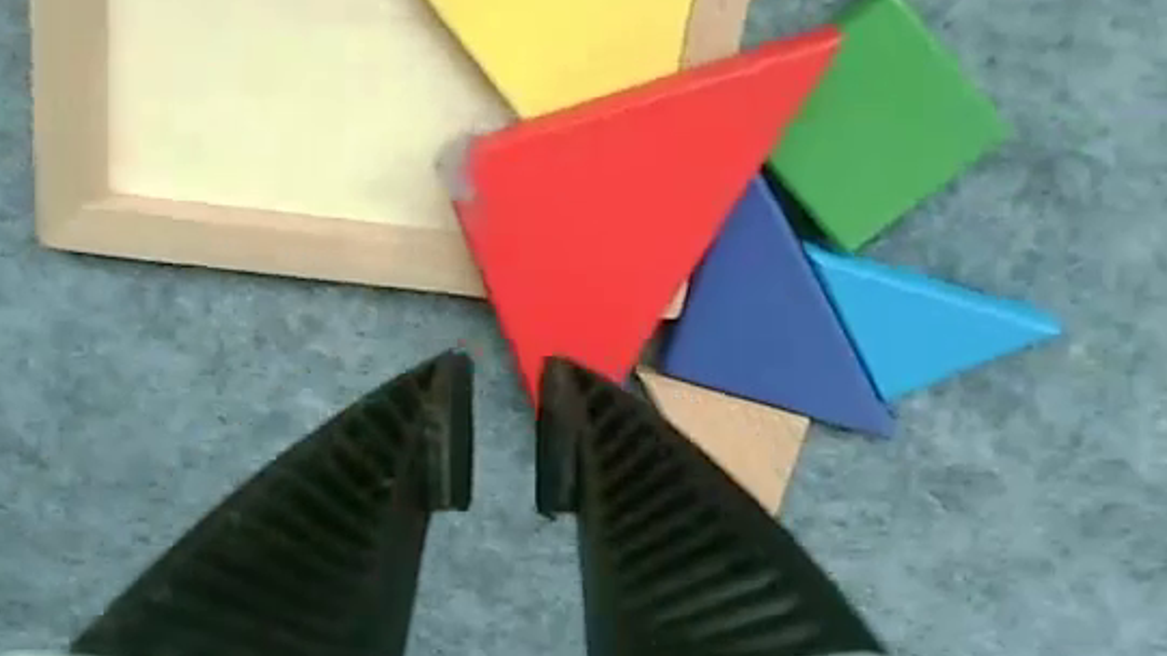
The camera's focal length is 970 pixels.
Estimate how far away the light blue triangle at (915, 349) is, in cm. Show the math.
True size ≈ 2.2 cm
Endpoints: (903, 393), (935, 281)
Size in the image = √((935 − 903)² + (393 − 281)²) = 116 px
Depth = focal length × true size ÷ size in the image = 970 × 2.2 ÷ 116 = 18.4 cm
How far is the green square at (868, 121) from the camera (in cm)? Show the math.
True size ≈ 3.4 cm
Endpoints: (790, 188), (949, 53)
Size in the image = √((949 − 790)² + (188 − 53)²) = 209 px
Depth = focal length × true size ÷ size in the image = 970 × 3.4 ÷ 209 = 15.8 cm
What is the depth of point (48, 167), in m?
0.176
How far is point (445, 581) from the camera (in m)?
0.211
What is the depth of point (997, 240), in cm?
18.1
